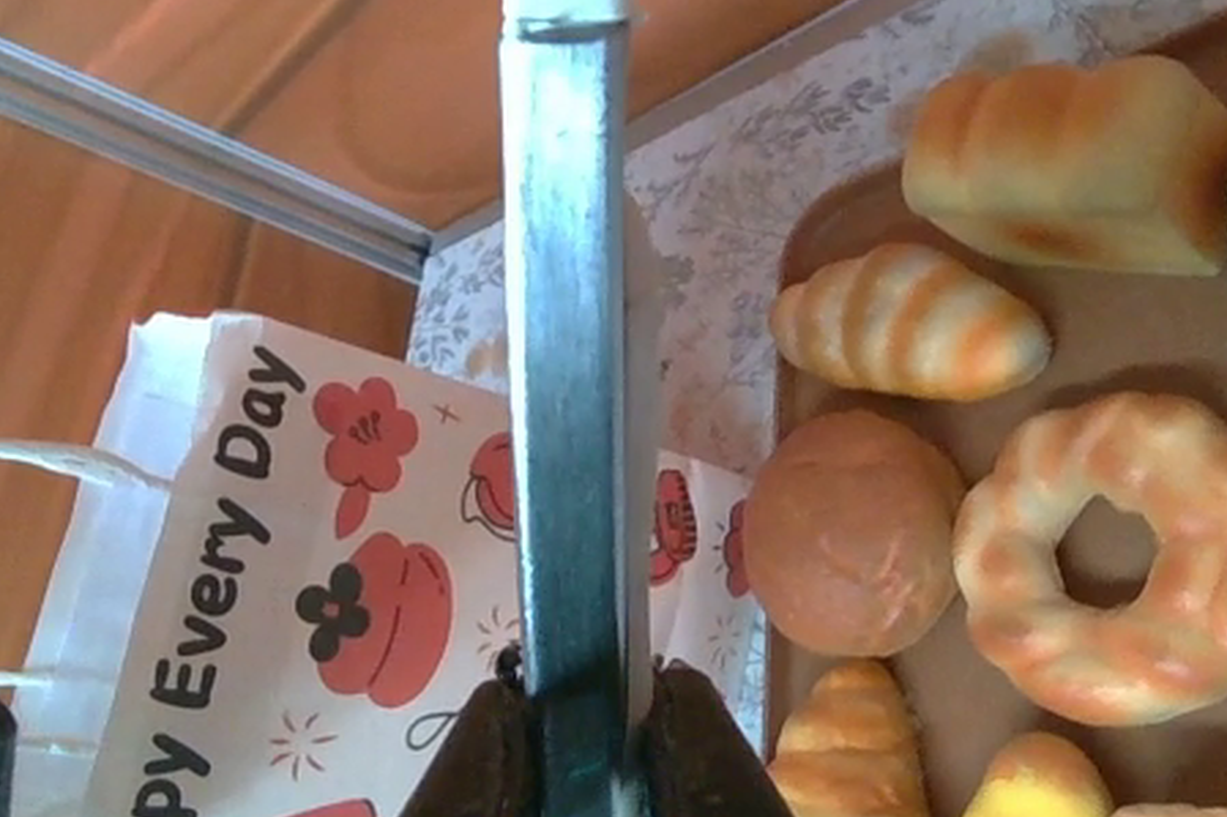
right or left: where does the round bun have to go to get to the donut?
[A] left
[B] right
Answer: B
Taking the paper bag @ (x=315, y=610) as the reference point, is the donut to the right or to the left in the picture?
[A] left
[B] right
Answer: B
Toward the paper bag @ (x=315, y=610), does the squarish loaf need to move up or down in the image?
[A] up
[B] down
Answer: B
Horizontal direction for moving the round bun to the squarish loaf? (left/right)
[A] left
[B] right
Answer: B
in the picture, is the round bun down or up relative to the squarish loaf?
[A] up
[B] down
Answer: B
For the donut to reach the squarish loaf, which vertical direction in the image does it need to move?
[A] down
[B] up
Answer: B
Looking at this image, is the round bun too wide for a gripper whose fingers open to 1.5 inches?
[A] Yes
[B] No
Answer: A
